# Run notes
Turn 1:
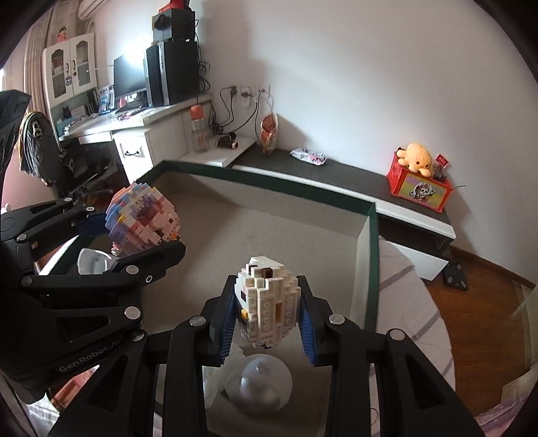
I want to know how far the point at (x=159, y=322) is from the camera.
0.153m from the camera.
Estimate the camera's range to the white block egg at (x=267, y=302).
It's about 0.085m away.
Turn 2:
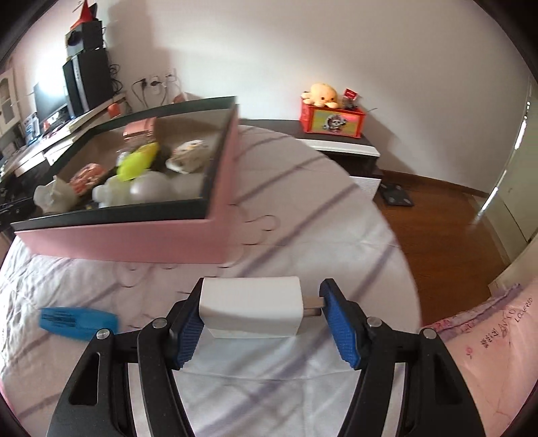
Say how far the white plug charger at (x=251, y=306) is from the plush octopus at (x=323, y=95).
About 1.059m, straight-line.
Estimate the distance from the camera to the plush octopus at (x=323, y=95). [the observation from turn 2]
Looks like 0.833m.
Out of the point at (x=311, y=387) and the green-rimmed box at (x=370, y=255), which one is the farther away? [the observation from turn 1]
That's the green-rimmed box at (x=370, y=255).
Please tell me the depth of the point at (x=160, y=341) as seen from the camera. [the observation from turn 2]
Approximately 0.061m.
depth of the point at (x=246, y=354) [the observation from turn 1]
Looks like 0.140m.
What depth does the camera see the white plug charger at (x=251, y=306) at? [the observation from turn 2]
Somewhere near 0.090m.
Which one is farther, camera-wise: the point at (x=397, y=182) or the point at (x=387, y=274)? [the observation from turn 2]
The more distant is the point at (x=397, y=182).
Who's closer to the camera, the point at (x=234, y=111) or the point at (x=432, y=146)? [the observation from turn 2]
Pretty sure it's the point at (x=234, y=111).
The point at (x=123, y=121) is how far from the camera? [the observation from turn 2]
It's 0.247m away.
